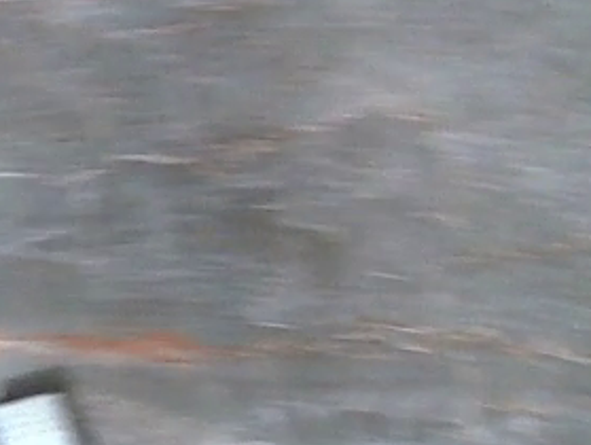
Input: What is the distance between the camera and the spot at pixel [462, 9] (m)?
Output: Around 0.132 m
Input: How far from the spot at pixel [242, 240] is the spot at pixel [344, 437] (m)?
Output: Around 0.040 m
Input: What's the depth to the spot at pixel [37, 28] (m)?
Output: Around 0.124 m
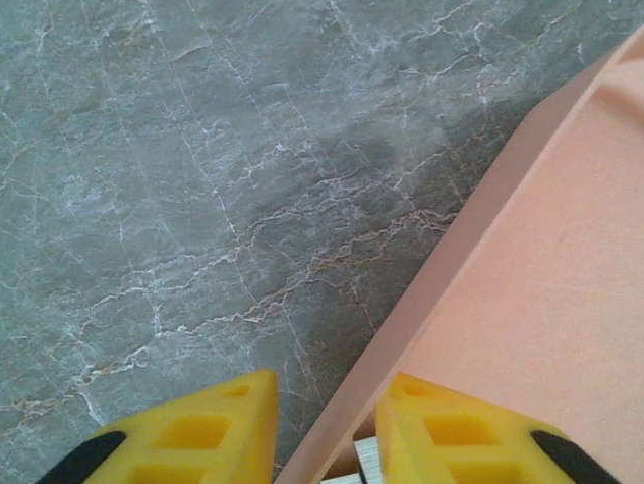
Input: What is the distance between the camera and the spot at pixel [289, 440] (m)?
Output: Around 0.126 m
Input: How far from the spot at pixel [230, 25] is the spot at pixel [370, 21] (m)?
Output: Around 0.038 m
Input: What's the depth to the spot at pixel [414, 235] (m)?
Output: Around 0.114 m
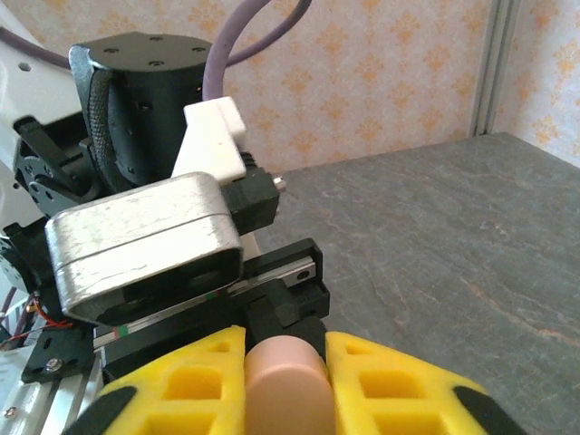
Input: What is the distance between the camera and the spot at pixel [367, 326] (m)?
Output: Around 0.379 m
Input: How far from the spot at pixel [140, 245] is the spot at pixel [536, 395] (m)?
Output: Around 0.360 m
Input: What's the depth to the spot at pixel [140, 245] (m)?
Output: Around 0.081 m
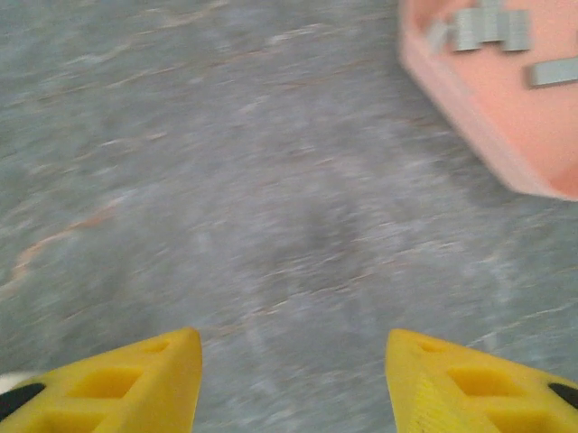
Input: What is the distance between the camera and the spot at pixel [384, 171] (m)?
Output: Around 0.208 m
Input: How far from the spot at pixel [499, 253] is the spot at pixel [522, 272] (m)?
Output: Around 0.017 m
Input: What's the depth to the spot at pixel [414, 310] (m)?
Output: Around 0.204 m
